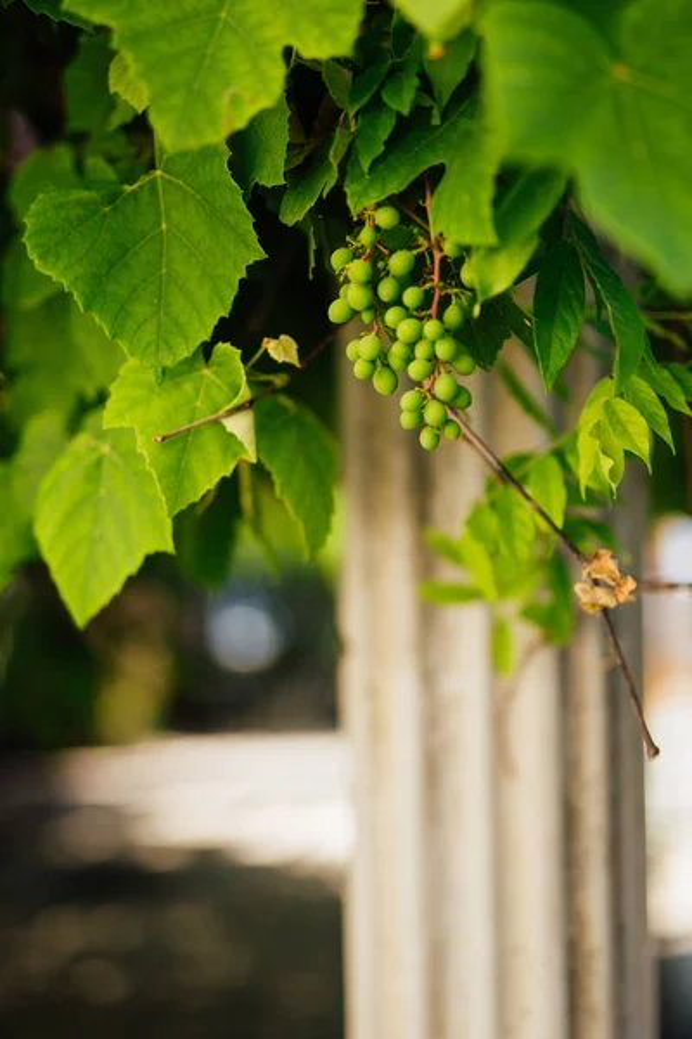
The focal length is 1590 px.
> How far is the bunch of green grapes at x=407, y=321 to the dry brown leaf at x=604, y=577?
A: 16.8 cm
B: 30.3 cm
A: 16.8 cm
> How far does the camera sit from the green leaf at x=151, y=251?
A: 120.4 cm
B: 70.1 cm
B: 70.1 cm
> I need to know: is the bunch of green grapes at x=407, y=321 over 50 cm from the camera?
A: Yes
B: No
A: Yes
> How much distance separates the camera from pixel x=372, y=225?
A: 67.6 cm
B: 30.3 cm
C: 101.1 cm
D: 45.3 cm
A: 67.6 cm
> What depth would a depth sensor at the camera report for pixel x=585, y=35?
A: 29.6 cm
B: 53.6 cm
C: 16.3 cm
B: 53.6 cm
> How far is pixel x=521, y=68 from where the picture was taken?
A: 82.8 cm
B: 131.1 cm
C: 33.0 cm
D: 52.3 cm
D: 52.3 cm
